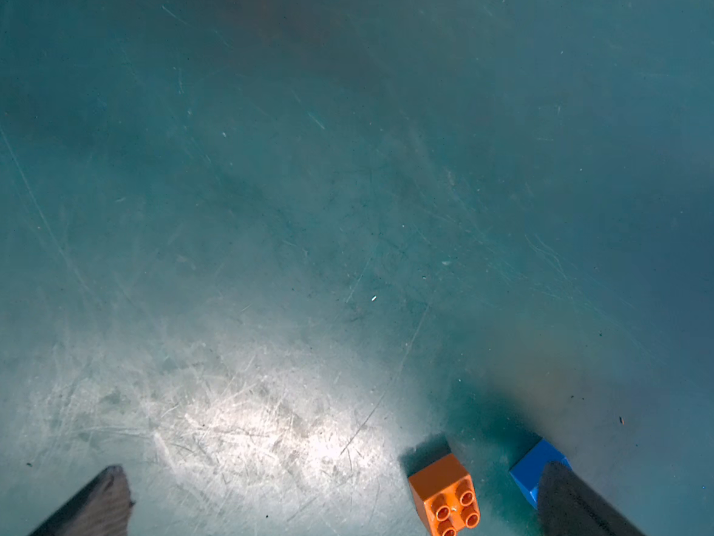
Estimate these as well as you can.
To point right at the orange lego brick near (443, 493), I need to shift six centimetres right and fourteen centimetres down.
For the fingertips to be even with the orange lego brick near (443, 493), the arm must advance eight centimetres.
